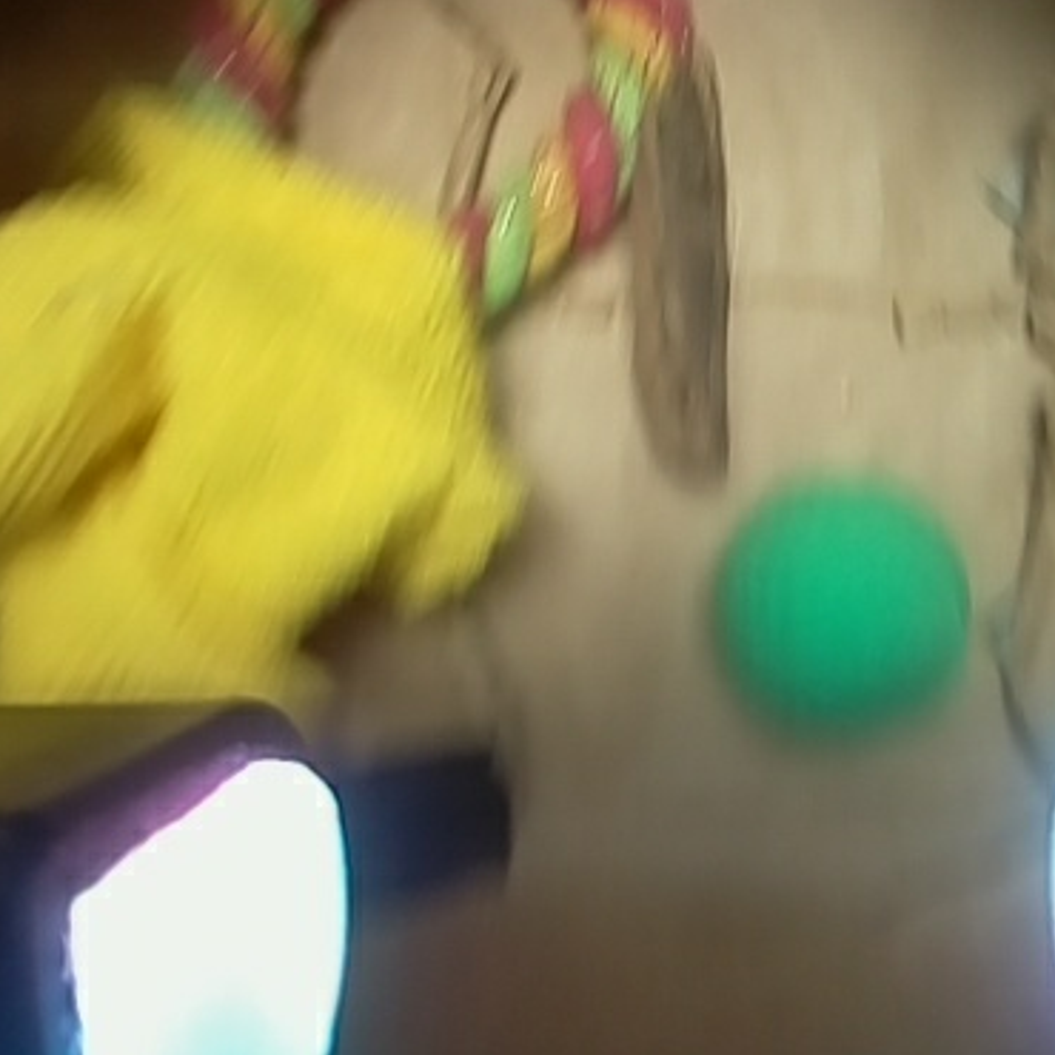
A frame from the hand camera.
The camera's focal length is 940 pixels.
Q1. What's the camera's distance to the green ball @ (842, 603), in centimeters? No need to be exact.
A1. 14

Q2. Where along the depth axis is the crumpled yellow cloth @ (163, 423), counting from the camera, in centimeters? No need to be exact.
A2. 11

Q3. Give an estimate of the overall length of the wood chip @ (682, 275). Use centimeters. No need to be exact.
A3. 7

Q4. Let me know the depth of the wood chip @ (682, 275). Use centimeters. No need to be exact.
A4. 16

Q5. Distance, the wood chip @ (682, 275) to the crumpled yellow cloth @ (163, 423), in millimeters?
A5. 86

